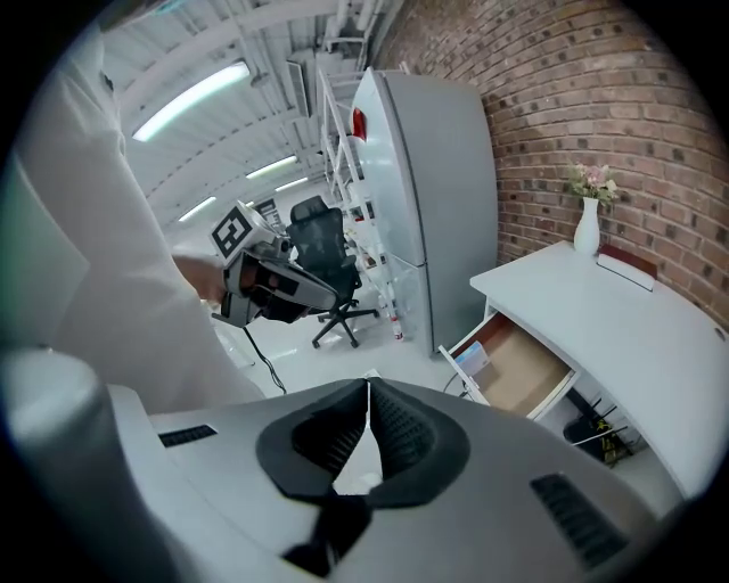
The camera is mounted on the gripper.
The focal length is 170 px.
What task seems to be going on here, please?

Someone seems to be using hand-held grippers near a desk, perhaps to open or close its drawer or handle something in it.

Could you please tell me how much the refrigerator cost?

I can't tell the refrigerator's price from the photo.

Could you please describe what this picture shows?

A wide-angle view from a gripper shows a room with a brick wall, a grey fridge, a black office chair, a person in white holding a device, and a white desk with an open drawer and a vase of flowers.

Of the drawer at <521, 370> and point <513, 308>, which is a longer way from the camera?

drawer at <521, 370>

How far apart, point to point, are point <409, 350> and the drawer at <521, 370>? Give it in millimeters. Just the number.

903

